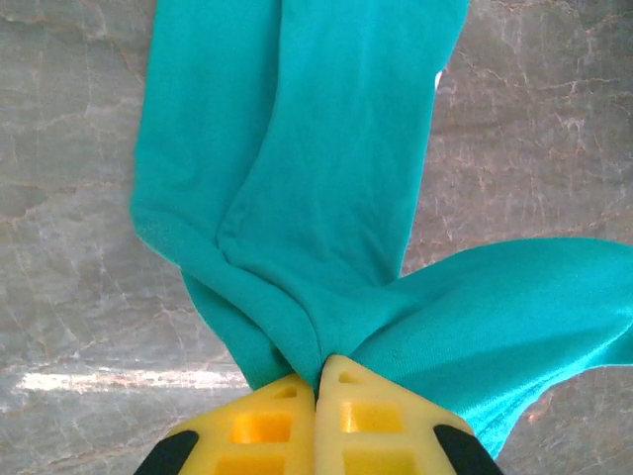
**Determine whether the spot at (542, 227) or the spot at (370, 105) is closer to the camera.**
The spot at (370, 105).

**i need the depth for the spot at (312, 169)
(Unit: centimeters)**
22.7 centimeters.

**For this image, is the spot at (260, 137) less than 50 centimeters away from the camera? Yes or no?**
Yes.

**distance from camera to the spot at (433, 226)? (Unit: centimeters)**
28.0 centimeters.

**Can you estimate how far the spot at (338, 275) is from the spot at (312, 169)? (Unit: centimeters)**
6.4 centimeters.

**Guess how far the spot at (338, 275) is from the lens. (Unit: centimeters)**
22.6 centimeters.

